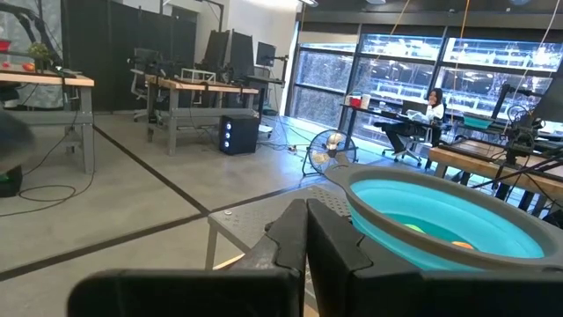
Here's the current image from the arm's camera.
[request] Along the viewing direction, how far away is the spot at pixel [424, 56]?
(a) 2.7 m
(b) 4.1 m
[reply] (b) 4.1 m
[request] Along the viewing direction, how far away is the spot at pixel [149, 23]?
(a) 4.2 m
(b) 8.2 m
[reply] (a) 4.2 m
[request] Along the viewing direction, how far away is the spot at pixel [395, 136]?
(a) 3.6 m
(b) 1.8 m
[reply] (a) 3.6 m
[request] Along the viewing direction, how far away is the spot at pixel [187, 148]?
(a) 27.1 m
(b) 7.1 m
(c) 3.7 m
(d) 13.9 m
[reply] (c) 3.7 m
